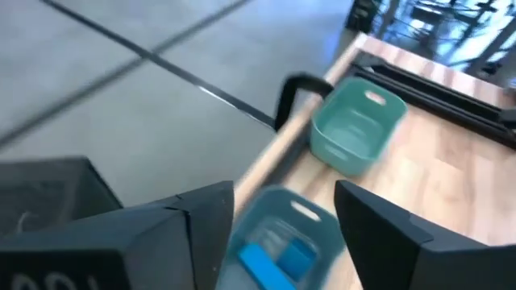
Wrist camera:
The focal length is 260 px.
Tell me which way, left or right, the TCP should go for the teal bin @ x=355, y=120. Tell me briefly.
Right, as far as I can tell.
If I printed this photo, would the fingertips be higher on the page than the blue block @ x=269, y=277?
Yes.
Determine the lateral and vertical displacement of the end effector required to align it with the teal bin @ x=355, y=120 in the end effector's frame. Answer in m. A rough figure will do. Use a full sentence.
Move the gripper 0.15 m to the right and 0.05 m down.
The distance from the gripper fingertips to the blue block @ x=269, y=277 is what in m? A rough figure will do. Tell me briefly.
Estimated at 0.20 m.
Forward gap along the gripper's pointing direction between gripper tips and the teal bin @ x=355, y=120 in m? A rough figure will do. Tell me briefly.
The teal bin @ x=355, y=120: 0.34 m.
